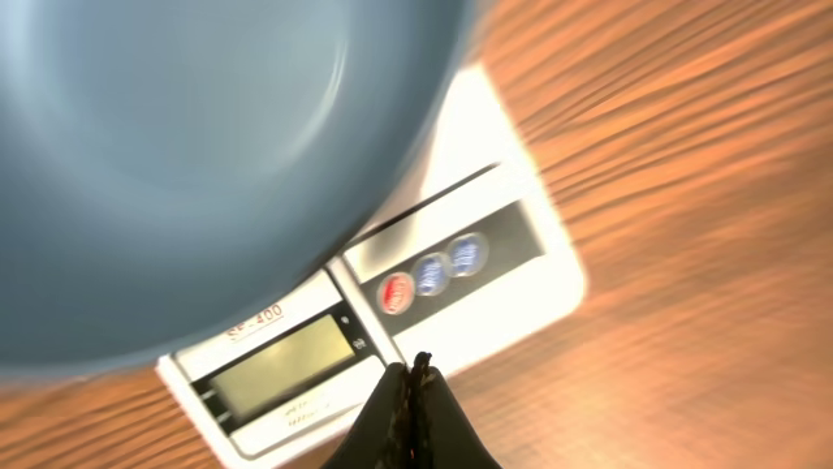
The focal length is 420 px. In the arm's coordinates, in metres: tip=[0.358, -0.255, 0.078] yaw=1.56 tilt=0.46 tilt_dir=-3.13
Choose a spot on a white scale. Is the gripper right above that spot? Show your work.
White scale: pixel (456, 275)
Where the gripper would land: (417, 328)
Error right in the picture: about 0.014 m
Error up in the picture: about 0.020 m
Picture right, in the arm's axes = (cos(yaw), sin(yaw)) = (cos(1.56), sin(1.56)) = (0.011, 1.000)
Picture up, in the arm's axes = (-sin(yaw), cos(yaw)) = (-1.000, 0.011)
Move = error right * picture right + error up * picture up = 0.014 * (0.011, 1.000) + 0.020 * (-1.000, 0.011) = (-0.020, 0.014) m
New position = tip + move = (0.358, -0.255) + (-0.020, 0.014) = (0.338, -0.241) m
Length of the move = sqrt((-0.020)^2 + 0.014^2) = 0.024 m
Lined up (within 0.02 m)? 0.024 >= 0.02, so no
